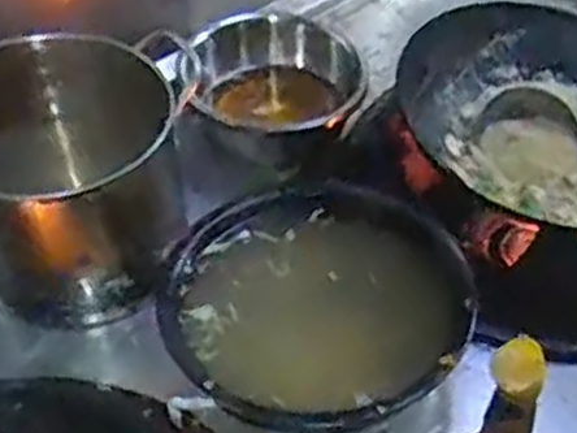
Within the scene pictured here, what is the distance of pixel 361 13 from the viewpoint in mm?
1300

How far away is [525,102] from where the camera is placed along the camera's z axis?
1063 mm

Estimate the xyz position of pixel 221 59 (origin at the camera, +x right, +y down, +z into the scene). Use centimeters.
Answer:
(-7.0, -17.1, 110.8)

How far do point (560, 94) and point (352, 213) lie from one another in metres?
0.330

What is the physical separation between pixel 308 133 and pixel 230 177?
0.102 meters

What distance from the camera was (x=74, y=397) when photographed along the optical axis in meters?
0.765

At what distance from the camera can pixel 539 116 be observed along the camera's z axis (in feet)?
3.488

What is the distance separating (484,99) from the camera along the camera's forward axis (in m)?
1.074

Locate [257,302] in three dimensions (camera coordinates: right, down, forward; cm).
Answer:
(-2.6, 7.9, 88.1)

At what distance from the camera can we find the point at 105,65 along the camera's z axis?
94.9 cm

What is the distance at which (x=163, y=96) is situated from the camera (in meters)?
0.950

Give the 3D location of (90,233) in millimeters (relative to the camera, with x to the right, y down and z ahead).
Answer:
(-175, 17, 901)

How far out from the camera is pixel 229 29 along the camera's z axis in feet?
3.588

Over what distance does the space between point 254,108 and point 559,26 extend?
367 mm

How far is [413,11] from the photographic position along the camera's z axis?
51.56 inches
